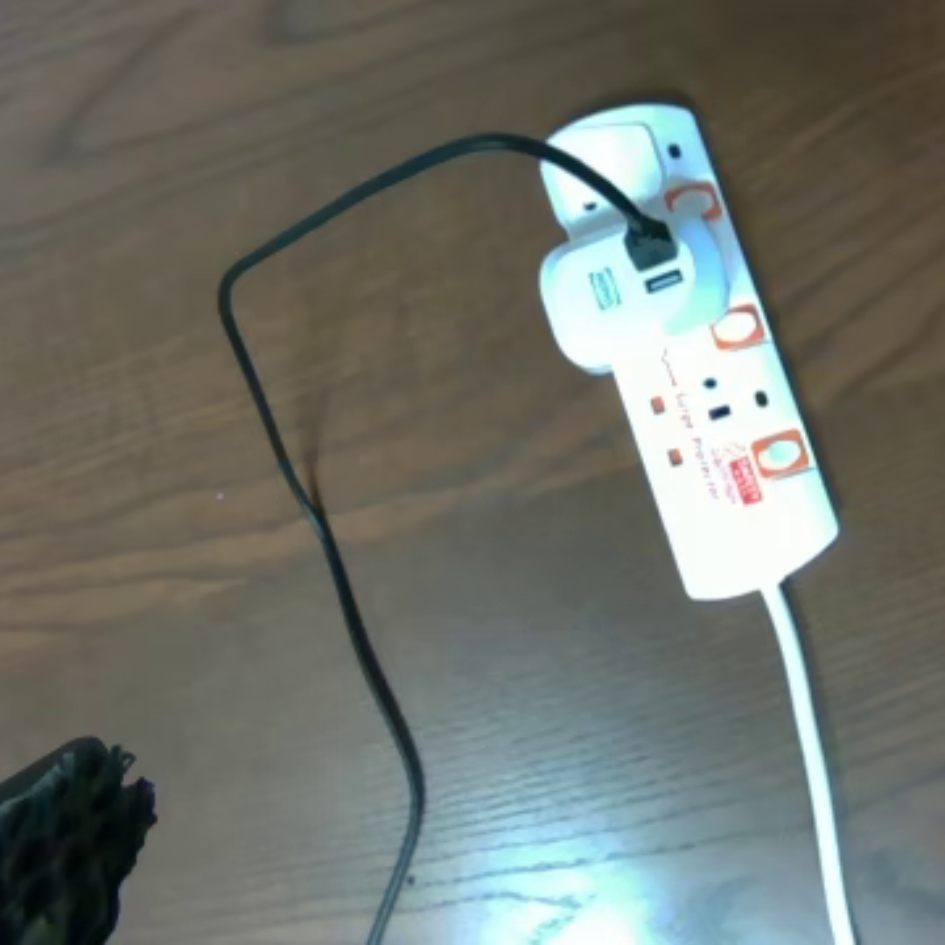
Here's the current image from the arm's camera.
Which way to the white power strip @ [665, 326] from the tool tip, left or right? The answer is right.
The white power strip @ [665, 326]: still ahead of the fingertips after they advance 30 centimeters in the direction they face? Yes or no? No
